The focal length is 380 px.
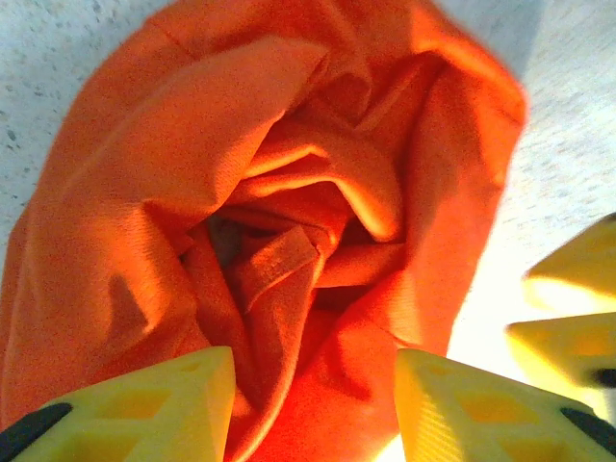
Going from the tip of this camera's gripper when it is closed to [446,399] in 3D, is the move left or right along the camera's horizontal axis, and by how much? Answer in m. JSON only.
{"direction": "right", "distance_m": 0.023}

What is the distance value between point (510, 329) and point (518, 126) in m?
0.152

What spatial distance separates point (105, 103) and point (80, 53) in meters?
0.078

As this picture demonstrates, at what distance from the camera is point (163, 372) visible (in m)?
0.075

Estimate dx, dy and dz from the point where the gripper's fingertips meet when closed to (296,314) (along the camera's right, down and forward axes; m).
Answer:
(-0.006, -0.001, 0.057)

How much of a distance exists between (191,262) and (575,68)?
0.309 m

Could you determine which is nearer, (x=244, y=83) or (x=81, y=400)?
(x=81, y=400)

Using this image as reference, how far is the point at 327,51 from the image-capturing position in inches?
7.32

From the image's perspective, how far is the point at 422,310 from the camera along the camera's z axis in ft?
0.600

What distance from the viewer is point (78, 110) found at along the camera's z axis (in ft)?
0.509

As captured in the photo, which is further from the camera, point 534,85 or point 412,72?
point 534,85

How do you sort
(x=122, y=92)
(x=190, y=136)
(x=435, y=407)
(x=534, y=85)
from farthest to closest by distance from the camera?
(x=534, y=85)
(x=122, y=92)
(x=190, y=136)
(x=435, y=407)

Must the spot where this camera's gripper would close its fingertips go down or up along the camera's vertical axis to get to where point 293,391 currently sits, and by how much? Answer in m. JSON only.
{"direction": "down", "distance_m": 0.038}

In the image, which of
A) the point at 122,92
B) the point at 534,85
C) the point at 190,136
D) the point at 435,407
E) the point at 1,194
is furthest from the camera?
the point at 534,85

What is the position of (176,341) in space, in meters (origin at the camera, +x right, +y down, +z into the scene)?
(-0.048, 0.040, 0.135)

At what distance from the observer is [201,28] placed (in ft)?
0.585

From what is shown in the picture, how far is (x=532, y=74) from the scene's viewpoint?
271 mm

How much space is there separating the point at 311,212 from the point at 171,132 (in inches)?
2.70

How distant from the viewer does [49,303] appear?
12.6 centimetres

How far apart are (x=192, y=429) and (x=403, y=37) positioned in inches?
8.59

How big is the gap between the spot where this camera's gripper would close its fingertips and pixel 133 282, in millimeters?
71

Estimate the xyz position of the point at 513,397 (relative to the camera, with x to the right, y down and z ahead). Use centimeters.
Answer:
(3.7, 3.0, 6.7)

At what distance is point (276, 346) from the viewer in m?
0.146

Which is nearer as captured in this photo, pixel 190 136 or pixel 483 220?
pixel 190 136

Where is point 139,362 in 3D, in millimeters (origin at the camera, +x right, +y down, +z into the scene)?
(-58, 46, 129)

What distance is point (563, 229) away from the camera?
0.921ft

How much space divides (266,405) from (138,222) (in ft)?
0.262
